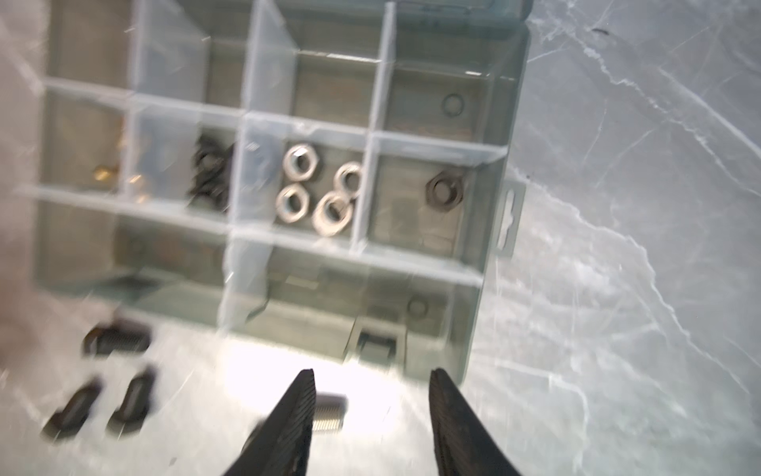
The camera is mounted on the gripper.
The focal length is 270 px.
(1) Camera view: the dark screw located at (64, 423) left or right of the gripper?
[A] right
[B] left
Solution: B
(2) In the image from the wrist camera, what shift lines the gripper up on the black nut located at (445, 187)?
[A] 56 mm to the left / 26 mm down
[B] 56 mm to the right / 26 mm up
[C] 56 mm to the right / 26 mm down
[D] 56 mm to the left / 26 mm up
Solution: B
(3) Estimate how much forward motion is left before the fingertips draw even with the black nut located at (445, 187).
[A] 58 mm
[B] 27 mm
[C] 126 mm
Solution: C
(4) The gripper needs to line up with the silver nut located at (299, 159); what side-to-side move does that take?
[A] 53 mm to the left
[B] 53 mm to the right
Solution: A
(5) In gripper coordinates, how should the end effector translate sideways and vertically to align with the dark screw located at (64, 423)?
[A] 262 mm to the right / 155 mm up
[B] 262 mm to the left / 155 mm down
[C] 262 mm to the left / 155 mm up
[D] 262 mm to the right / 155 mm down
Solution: B
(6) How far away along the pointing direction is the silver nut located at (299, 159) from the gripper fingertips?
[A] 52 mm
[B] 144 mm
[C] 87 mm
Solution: B
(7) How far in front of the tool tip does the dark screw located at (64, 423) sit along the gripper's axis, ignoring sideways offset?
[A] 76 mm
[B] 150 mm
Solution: A
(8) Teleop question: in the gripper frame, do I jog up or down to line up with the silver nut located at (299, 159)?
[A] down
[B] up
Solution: B
